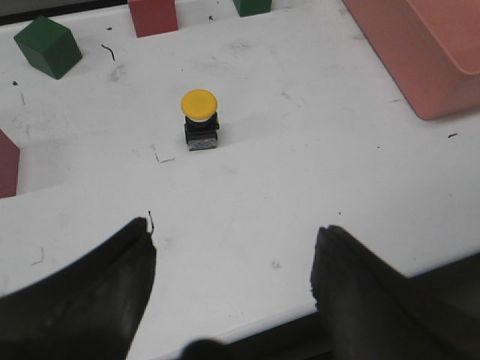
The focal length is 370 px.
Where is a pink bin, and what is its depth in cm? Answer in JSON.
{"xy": [425, 40], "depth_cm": 42.8}
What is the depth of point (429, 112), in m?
0.462
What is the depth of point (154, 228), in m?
0.391
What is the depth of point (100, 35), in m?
0.516
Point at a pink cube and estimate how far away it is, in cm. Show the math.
Location: (154, 16)
Endpoints: (132, 19), (176, 12)
Size in pixels = √((176 − 132)² + (19 − 12)²) = 45 px
True size ≈ 5.8 cm
Depth = focal length × true size ÷ size in pixels = 370 × 5.8 ÷ 45 = 47.7 cm
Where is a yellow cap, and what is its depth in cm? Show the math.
Location: (199, 103)
Endpoints: (187, 93), (211, 116)
Size in pixels = √((211 − 187)² + (116 − 93)²) = 33 px
True size ≈ 3.7 cm
Depth = focal length × true size ÷ size in pixels = 370 × 3.7 ÷ 33 = 41.5 cm
